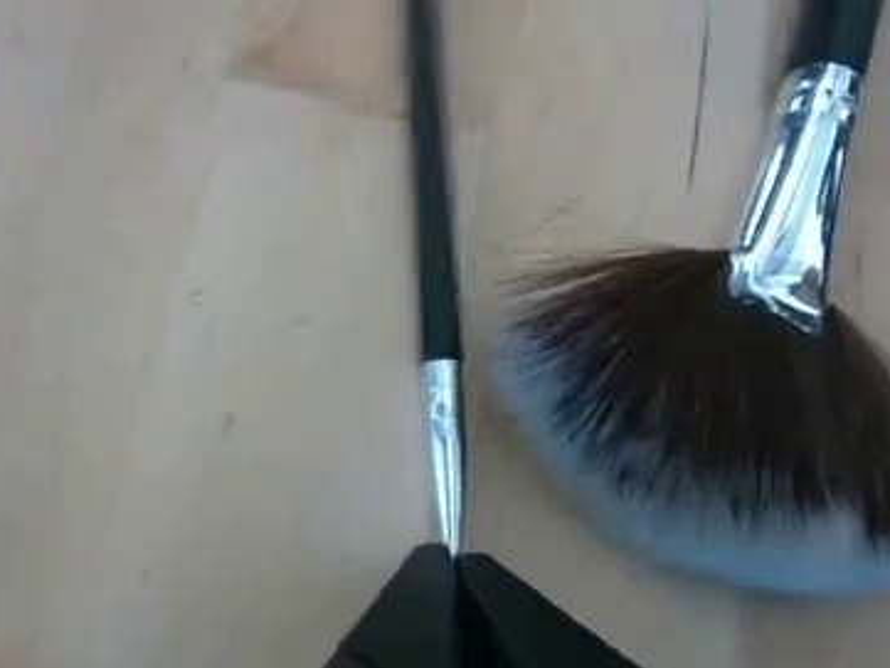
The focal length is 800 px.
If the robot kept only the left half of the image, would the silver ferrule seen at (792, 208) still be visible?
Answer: no
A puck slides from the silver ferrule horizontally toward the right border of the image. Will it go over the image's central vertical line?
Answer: no
